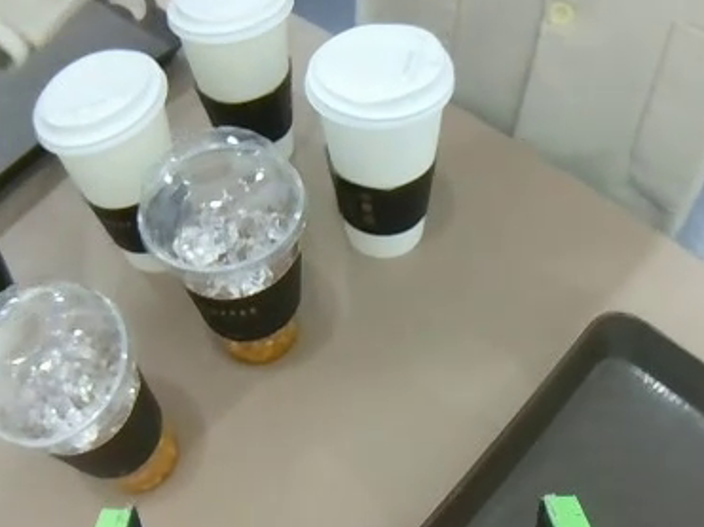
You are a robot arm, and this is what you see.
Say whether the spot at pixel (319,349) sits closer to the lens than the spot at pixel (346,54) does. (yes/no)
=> No.
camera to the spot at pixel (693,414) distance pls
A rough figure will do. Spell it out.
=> Seventeen inches.
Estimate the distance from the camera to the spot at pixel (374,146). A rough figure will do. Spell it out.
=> Sixteen inches.
